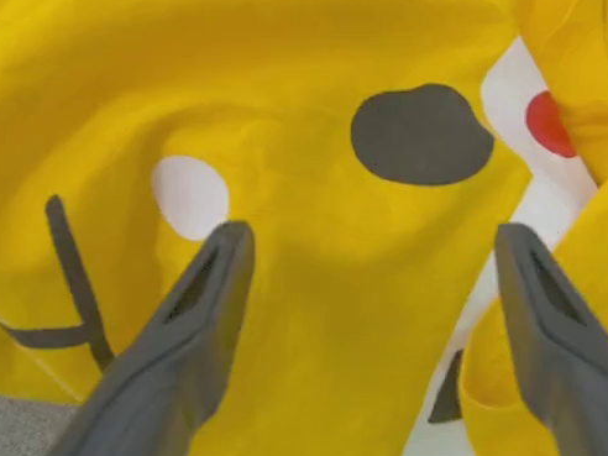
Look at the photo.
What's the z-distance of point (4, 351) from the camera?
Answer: 14.5 centimetres, roughly.
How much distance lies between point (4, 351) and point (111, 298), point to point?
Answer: It's about 3.9 centimetres.
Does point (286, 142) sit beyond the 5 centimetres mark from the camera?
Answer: yes
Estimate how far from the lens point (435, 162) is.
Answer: It's 13.3 centimetres away.
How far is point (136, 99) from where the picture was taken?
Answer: Roughly 11.8 centimetres from the viewpoint.
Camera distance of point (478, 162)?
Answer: About 13.6 centimetres from the camera.
